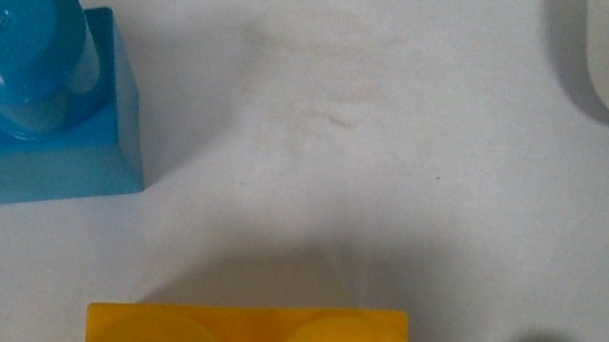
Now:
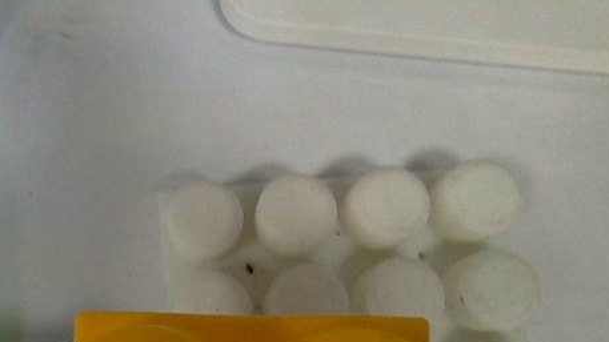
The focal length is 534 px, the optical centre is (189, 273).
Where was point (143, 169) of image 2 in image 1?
[473, 341]
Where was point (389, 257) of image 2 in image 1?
out of view
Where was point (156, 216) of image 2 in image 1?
out of view
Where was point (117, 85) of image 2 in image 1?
[422, 203]
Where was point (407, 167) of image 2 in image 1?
out of view
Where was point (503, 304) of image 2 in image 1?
out of view
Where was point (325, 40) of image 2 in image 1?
out of view
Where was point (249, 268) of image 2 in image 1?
out of view
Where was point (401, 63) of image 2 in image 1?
out of view
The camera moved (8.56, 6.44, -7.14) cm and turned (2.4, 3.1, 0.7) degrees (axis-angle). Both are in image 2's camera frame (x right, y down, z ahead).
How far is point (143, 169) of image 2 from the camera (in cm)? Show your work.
Match in image 1: (473, 341)
Lens distortion: small
Without the rotation = (473, 341) rotated by (-2.4, -3.1, -0.7) degrees = (439, 358)
Shift in x = 439 − 143 = 296 px
Pixels from centre = 439 − 189 = 250 px
Depth = (focal length × move right − pixels from centre × move ahead) ÷ shift = (534 × 8.56 − 250 × (-7.14)) ÷ 296 = (4571.04 − (-1785)) ÷ 296 = 6356.04 ÷ 296 = 21.5 cm
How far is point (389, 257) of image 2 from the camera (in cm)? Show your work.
Match in image 1: out of view, so can't triangulate
Depth ≈ 19.4 cm
